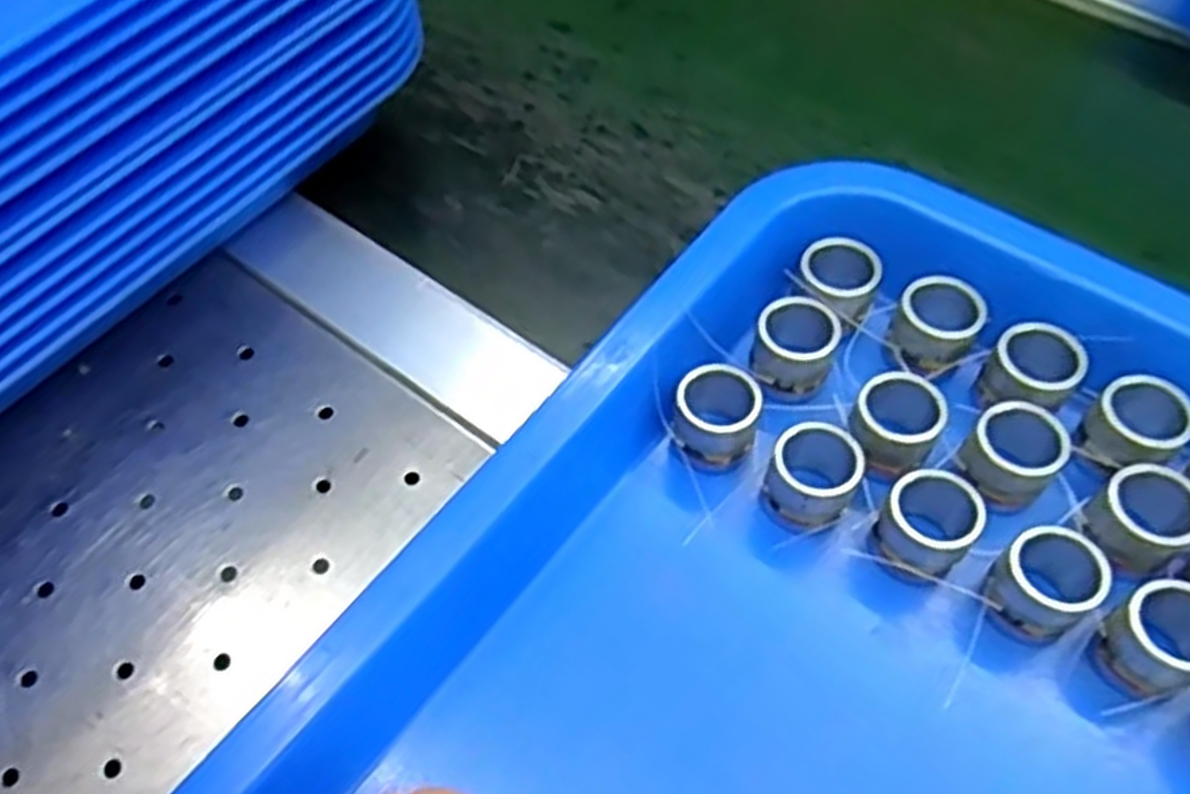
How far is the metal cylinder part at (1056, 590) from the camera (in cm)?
26.8
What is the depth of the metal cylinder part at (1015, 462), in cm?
28.6
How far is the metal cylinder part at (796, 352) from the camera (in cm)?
30.9
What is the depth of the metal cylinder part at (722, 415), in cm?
29.9
